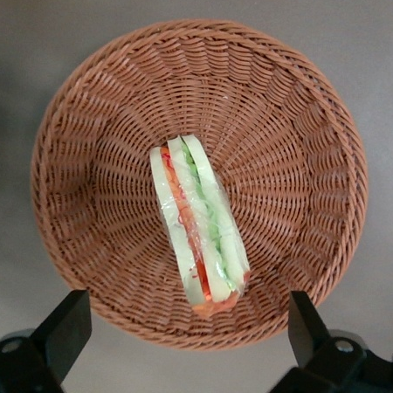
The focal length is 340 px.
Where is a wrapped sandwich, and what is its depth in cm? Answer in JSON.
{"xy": [197, 223], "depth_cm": 25.8}
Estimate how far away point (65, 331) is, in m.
0.12
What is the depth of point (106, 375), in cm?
39.8
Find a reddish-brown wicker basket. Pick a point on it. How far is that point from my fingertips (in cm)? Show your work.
Where the fingertips would meet: pixel (191, 296), depth ≈ 16.3 cm
Reddish-brown wicker basket: pixel (285, 105), depth ≈ 30.6 cm
Forward = object depth - fingertip depth = 30.6 - 16.3 = 14.3 cm
Right of the fingertips ≈ 7.4 cm
Down from the fingertips ≈ -12.7 cm
Total distance = √(forward² + right² + down²) = √(14.3² + 7.4² + (-12.7)²) = 20.5 cm
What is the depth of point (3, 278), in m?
0.38
